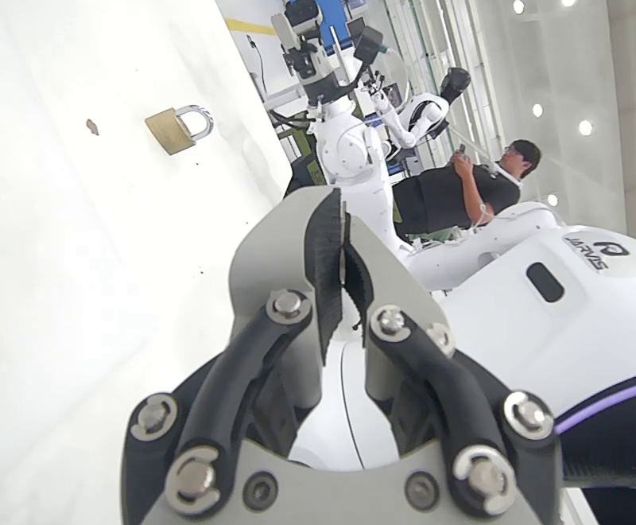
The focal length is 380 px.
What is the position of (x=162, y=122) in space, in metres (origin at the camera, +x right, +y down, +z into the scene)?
(-0.164, -0.147, 0.401)

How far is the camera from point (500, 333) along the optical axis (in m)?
0.409

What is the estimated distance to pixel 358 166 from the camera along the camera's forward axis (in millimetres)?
618

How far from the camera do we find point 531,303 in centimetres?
40.3

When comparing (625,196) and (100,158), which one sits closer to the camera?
(100,158)

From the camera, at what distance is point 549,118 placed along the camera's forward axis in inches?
183.02

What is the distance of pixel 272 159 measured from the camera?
78.4 cm

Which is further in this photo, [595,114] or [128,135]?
[595,114]

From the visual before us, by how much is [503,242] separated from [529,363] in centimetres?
31.7

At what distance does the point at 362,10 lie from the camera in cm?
501.1

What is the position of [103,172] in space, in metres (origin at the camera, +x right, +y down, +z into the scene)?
(-0.179, -0.076, 0.325)

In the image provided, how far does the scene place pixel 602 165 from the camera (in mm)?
4147

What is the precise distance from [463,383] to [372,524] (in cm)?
3.1

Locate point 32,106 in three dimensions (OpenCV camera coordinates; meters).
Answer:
(-0.204, -0.110, 0.271)

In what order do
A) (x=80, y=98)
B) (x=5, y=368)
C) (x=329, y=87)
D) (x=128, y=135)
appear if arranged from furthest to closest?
(x=329, y=87)
(x=128, y=135)
(x=80, y=98)
(x=5, y=368)

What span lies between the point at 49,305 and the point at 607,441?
0.460 meters

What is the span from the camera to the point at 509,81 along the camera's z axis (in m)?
4.923

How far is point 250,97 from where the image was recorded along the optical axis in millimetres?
765

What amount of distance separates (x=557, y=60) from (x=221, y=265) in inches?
209.03

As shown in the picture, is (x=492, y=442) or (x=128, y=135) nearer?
(x=492, y=442)

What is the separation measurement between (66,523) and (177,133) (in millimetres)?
336

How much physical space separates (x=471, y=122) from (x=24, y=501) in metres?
6.290

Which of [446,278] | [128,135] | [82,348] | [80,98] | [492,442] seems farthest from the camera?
[446,278]
